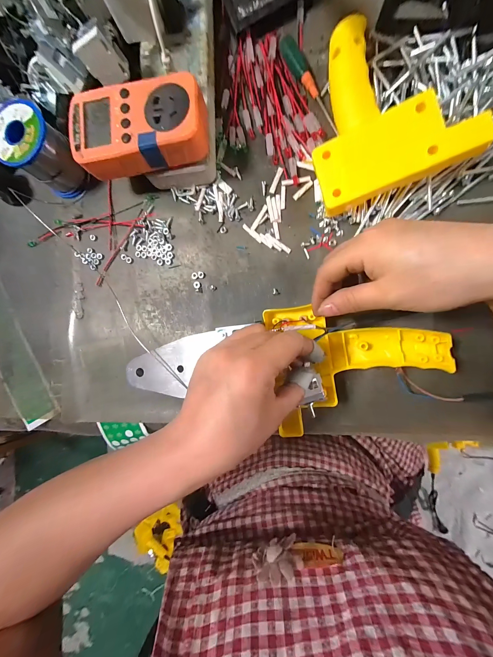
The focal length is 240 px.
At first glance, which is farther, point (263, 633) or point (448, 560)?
point (448, 560)

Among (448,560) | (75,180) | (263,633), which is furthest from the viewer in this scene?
(75,180)

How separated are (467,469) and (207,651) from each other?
118.3cm

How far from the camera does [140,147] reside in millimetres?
217

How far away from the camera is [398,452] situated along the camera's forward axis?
36.1 centimetres

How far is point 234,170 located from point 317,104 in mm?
106

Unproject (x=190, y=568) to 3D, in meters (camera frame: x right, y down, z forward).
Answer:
(-0.042, 0.179, 0.177)

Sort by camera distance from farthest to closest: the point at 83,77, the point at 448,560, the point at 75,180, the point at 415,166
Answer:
1. the point at 75,180
2. the point at 83,77
3. the point at 415,166
4. the point at 448,560

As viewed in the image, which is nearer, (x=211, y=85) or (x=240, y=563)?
(x=240, y=563)

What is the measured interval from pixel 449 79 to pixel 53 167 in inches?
16.26

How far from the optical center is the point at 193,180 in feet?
0.862

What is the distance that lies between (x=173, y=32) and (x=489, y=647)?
524 mm

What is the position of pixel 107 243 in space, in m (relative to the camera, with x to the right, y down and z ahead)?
(-0.172, -0.105, 0.298)

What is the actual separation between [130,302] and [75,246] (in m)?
0.104

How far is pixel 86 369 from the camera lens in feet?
0.954

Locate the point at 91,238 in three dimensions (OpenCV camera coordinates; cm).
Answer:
(-19.2, -11.1, 29.7)

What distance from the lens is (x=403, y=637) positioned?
124 millimetres

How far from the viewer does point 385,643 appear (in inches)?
4.91

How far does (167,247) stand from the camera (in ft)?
0.918

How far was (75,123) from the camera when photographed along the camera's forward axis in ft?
0.748

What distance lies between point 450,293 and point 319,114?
240mm

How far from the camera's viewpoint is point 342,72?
22.4 centimetres

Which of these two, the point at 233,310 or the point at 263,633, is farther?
the point at 233,310
